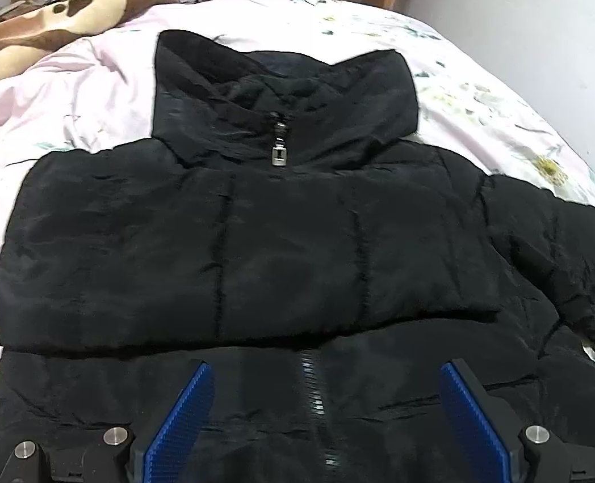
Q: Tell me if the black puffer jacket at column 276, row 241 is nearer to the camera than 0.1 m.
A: No
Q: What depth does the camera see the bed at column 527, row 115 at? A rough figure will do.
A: 0.47 m
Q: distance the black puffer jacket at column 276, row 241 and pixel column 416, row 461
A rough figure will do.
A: 0.16 m
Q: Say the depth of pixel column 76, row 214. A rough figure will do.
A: 0.22 m
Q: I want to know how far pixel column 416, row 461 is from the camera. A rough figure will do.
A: 0.16 m
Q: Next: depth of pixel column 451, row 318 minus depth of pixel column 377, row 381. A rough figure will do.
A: 0.03 m
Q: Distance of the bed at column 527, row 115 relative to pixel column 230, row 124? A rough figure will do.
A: 0.48 m
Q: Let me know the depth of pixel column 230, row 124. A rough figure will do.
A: 0.33 m
